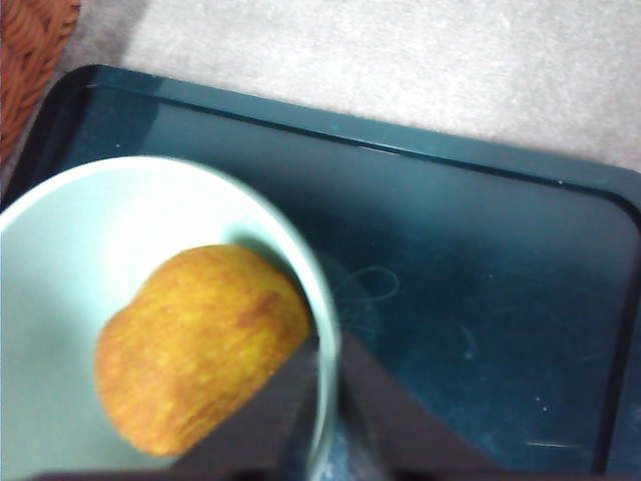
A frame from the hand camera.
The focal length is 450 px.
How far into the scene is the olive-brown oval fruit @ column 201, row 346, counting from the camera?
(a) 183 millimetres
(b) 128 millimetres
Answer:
(b) 128 millimetres
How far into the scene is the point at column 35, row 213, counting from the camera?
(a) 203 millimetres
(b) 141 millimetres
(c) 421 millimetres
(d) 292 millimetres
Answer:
(b) 141 millimetres
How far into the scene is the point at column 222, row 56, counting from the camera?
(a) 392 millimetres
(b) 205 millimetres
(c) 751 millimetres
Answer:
(b) 205 millimetres
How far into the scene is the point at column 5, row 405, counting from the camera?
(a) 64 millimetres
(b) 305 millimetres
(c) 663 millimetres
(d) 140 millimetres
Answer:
(d) 140 millimetres
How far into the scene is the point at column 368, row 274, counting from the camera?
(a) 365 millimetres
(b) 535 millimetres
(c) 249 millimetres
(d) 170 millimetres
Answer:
(d) 170 millimetres
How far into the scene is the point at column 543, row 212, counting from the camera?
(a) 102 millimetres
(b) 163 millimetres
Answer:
(b) 163 millimetres
